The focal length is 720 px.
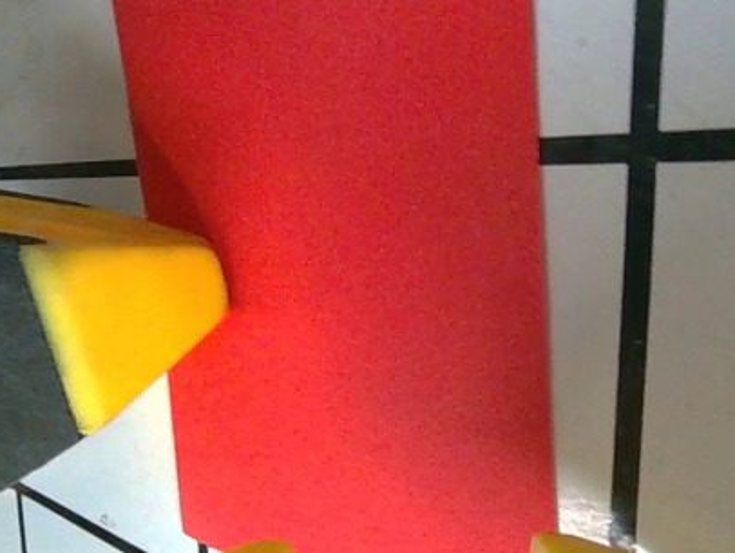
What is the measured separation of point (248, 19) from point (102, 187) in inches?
2.57

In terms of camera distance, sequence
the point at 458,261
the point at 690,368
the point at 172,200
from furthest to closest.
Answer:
the point at 172,200 → the point at 458,261 → the point at 690,368

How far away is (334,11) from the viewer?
12.4 centimetres

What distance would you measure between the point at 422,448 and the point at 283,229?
49 millimetres

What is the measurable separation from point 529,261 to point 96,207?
0.396 ft

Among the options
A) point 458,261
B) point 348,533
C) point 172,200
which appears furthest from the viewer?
point 172,200

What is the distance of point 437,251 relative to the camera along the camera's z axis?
4.52 inches

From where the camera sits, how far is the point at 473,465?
0.114m

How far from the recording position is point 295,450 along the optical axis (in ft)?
0.465

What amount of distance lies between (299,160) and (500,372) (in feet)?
0.178

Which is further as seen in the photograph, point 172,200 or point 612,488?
point 172,200

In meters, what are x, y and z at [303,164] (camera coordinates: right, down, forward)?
(-0.012, -0.020, 0.133)

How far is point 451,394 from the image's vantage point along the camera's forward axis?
0.379ft

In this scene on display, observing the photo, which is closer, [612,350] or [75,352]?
[612,350]

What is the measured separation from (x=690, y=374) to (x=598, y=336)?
0.043 ft

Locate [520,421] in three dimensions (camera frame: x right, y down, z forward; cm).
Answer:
(2.3, 2.2, 10.8)

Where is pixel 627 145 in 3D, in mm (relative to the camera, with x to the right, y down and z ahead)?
(34, -17, 94)

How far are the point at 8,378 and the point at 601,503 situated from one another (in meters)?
0.097

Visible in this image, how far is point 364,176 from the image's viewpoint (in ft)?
0.404

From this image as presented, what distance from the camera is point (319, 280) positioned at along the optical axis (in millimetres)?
133

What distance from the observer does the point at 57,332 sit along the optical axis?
120 mm

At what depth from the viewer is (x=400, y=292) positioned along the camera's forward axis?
0.120m
